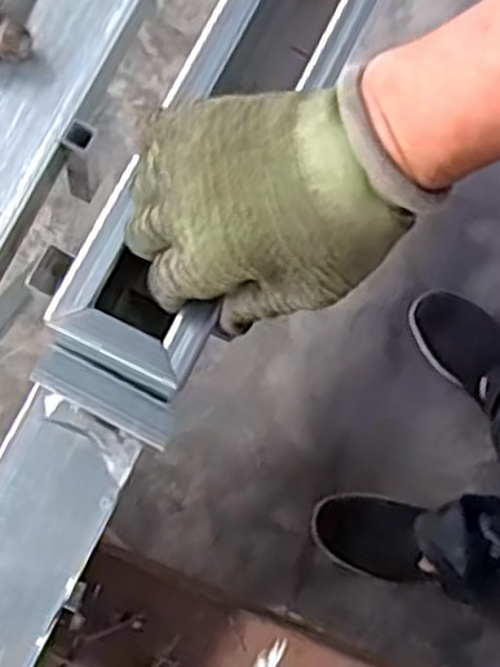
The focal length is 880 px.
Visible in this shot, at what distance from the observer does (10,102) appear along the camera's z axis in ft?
1.929

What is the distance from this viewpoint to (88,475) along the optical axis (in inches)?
21.21

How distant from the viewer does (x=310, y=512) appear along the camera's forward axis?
1.313m

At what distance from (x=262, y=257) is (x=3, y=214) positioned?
0.263 m

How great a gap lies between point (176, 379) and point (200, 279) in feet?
0.246

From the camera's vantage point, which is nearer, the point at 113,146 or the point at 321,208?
the point at 321,208

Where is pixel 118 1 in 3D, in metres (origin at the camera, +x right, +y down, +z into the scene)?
(-0.094, -0.238, 0.612)

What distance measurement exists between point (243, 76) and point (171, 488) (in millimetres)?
784

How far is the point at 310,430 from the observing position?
1.334m

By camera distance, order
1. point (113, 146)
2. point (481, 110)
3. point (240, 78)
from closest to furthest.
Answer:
1. point (481, 110)
2. point (240, 78)
3. point (113, 146)

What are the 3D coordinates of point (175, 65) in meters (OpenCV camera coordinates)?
(-0.116, -0.419, 1.347)

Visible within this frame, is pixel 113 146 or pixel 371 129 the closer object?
pixel 371 129

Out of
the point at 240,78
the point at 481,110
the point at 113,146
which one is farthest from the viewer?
the point at 113,146

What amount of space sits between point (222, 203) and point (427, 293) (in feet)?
3.237

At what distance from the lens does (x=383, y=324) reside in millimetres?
1355

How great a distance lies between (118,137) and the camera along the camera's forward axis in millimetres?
1309

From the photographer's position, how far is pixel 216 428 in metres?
1.299

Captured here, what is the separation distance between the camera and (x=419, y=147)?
1.205 ft

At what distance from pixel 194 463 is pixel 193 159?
3.021 ft

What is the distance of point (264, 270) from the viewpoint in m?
0.394

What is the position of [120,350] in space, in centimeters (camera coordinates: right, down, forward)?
(-6.7, 0.9, 45.3)

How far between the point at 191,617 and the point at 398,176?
0.386 m

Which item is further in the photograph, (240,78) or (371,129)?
(240,78)
